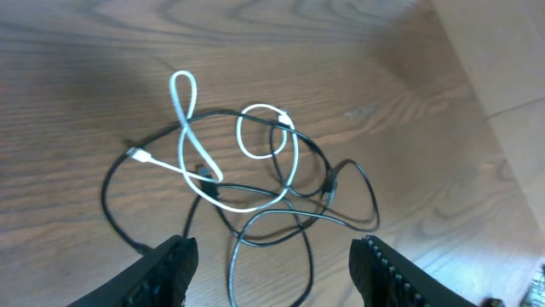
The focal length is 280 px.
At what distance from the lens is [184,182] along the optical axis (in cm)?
32.4

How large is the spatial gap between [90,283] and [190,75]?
25.7cm

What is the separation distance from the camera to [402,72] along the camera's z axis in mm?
624

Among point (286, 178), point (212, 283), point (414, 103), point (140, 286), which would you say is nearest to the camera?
point (140, 286)

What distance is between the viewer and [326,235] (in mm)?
399

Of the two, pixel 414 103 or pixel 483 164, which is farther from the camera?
pixel 483 164

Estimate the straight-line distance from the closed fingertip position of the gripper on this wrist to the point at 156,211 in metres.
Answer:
0.244

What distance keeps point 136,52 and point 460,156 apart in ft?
2.263

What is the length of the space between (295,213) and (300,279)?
84 millimetres

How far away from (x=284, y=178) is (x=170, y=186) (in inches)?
6.07

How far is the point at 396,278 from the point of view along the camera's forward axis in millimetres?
70

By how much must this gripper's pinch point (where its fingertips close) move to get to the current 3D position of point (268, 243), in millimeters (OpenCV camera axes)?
(-6, 80, 257)

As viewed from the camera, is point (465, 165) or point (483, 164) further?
point (483, 164)

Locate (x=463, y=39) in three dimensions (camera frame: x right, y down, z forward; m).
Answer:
(0.535, -0.322, 0.774)

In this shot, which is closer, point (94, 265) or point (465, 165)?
point (94, 265)

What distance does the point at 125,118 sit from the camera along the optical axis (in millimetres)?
313

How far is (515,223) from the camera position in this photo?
0.680 meters

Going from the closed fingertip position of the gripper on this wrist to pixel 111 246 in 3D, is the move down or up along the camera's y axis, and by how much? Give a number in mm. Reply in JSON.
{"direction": "down", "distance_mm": 58}

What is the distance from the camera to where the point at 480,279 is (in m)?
0.547

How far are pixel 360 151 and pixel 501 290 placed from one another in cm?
44.2

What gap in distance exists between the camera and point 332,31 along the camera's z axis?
21.40 inches

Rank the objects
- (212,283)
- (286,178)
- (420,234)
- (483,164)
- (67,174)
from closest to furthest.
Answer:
1. (67,174)
2. (212,283)
3. (286,178)
4. (420,234)
5. (483,164)

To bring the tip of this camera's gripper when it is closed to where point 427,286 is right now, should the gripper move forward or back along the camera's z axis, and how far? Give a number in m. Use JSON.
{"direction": "back", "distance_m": 0.034}

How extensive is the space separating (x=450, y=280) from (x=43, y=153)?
64.1 cm

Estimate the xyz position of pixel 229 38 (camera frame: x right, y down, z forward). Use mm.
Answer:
(-68, -173, 416)

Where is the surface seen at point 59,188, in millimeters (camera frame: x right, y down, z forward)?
(-208, 34, 265)

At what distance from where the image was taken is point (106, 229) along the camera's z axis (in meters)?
0.274
